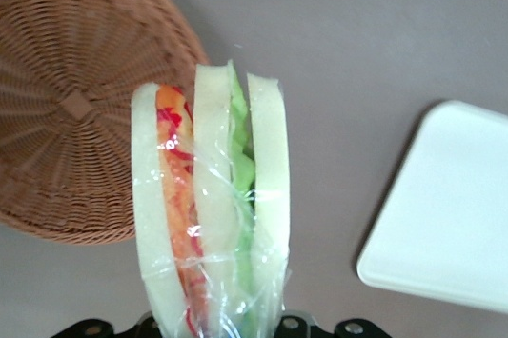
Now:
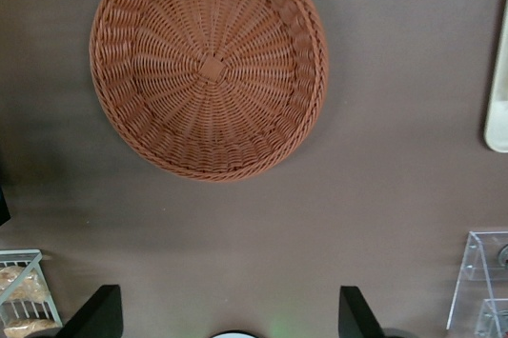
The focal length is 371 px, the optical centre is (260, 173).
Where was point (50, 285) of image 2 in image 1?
out of view
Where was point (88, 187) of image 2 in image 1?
out of view
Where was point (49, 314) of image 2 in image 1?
out of view
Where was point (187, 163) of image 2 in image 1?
[11, 206]
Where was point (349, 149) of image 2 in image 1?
hidden
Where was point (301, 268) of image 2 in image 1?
out of view
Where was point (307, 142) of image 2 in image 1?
hidden
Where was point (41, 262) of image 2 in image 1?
out of view
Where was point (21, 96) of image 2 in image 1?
out of view
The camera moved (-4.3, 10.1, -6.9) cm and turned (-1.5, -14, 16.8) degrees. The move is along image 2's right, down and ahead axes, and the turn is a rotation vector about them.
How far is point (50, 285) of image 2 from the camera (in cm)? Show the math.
Same point in image 1: out of view, so can't triangulate
Depth by eye: about 67.5 cm
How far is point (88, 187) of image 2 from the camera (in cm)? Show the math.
Same point in image 1: out of view, so can't triangulate
Depth by eye: about 58.6 cm
